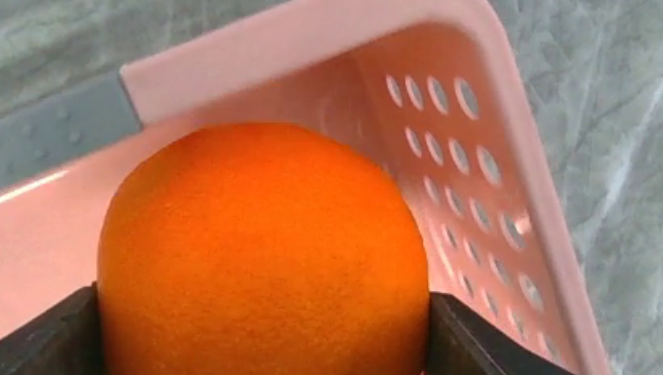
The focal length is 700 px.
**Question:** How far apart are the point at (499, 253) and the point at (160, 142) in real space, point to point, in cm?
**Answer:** around 10.0cm

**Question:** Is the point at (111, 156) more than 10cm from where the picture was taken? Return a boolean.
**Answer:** true

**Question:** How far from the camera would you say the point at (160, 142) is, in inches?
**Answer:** around 7.9in

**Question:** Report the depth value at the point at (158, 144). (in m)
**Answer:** around 0.200m

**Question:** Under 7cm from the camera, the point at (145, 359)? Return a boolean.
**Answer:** false

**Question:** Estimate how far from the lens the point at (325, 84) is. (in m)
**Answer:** around 0.206m

